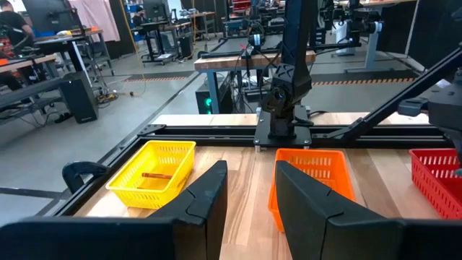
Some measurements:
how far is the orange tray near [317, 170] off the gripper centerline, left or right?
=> From here, 0.142m to the right.
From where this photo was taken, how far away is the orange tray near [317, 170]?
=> I'd say 0.423m.
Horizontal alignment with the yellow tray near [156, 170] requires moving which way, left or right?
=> It's left for the yellow tray near [156, 170].
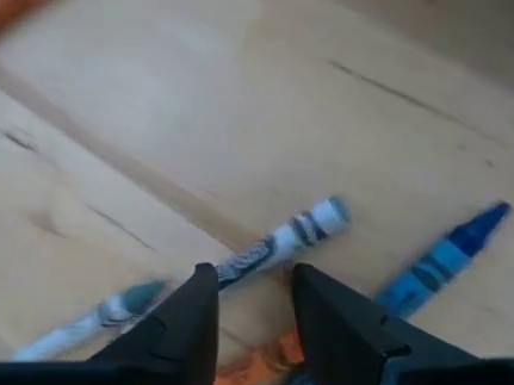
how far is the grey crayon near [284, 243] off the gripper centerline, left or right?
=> From here, 0.006m to the right.
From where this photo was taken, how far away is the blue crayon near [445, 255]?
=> I'd say 0.094m.
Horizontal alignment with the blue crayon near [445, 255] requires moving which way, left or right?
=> It's right for the blue crayon near [445, 255].
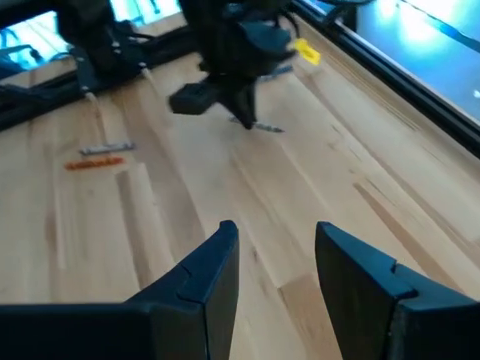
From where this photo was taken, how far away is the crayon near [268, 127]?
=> I'd say 0.461m.
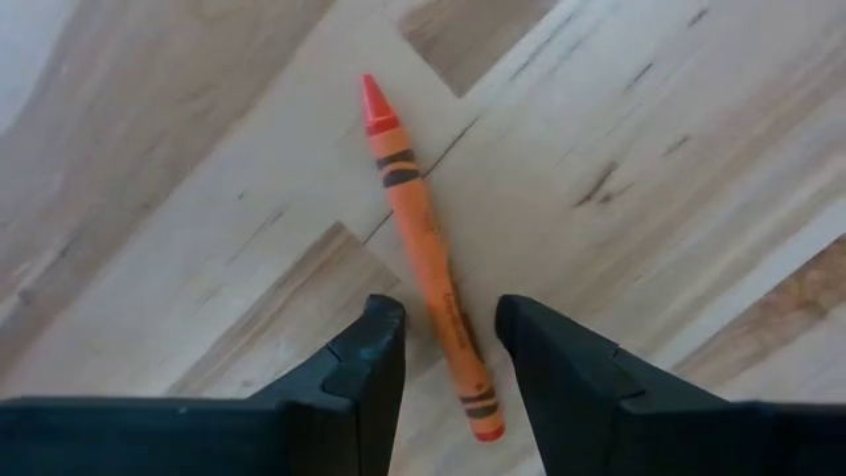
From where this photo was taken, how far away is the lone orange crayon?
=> I'd say 0.098m.
